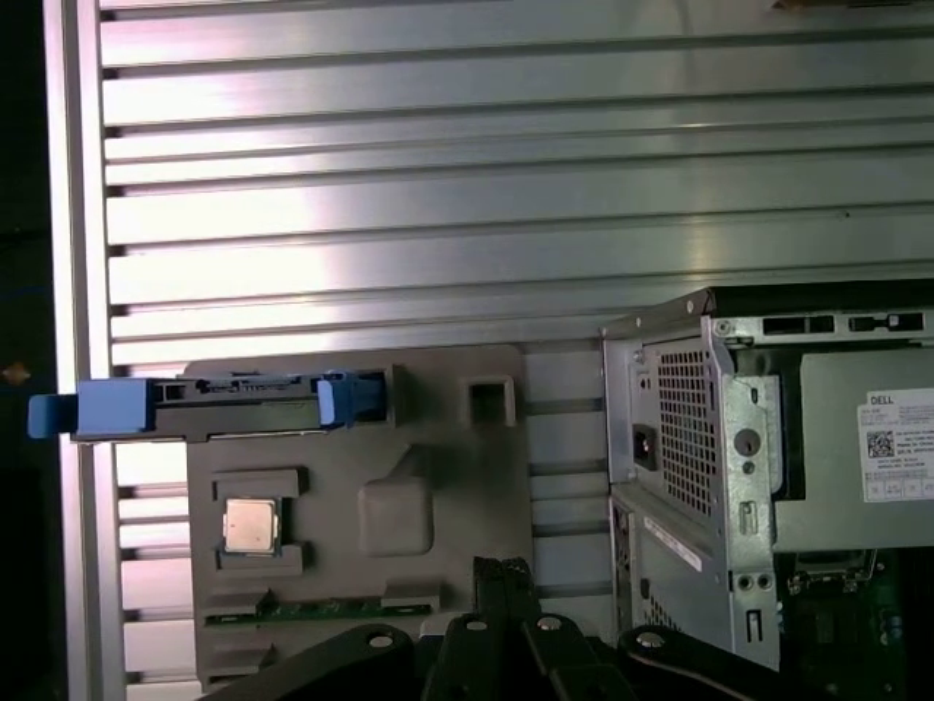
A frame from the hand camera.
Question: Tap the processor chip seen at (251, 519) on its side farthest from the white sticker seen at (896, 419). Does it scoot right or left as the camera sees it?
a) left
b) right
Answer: b) right

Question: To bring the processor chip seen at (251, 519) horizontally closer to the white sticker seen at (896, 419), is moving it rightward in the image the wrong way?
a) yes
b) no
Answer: b) no

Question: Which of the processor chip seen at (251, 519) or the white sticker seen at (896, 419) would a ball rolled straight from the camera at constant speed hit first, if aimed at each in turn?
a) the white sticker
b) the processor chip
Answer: a) the white sticker

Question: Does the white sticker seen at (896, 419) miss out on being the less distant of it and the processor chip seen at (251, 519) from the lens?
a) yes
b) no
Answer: b) no

